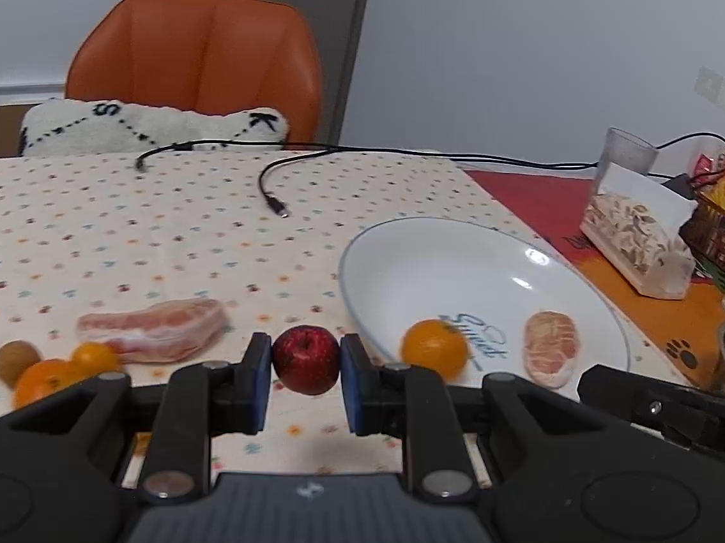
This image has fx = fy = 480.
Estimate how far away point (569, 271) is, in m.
0.34
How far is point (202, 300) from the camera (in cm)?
27.9
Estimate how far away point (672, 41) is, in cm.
65.2
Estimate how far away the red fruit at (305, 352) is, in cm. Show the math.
Actual span ≈ 2.1 cm
Endpoints: (305, 325), (305, 394)
Apparent span = 394 - 325 = 69 px
Depth = focal length · actual span / apparent span = 480 · 2.1 / 69 = 14.6 cm
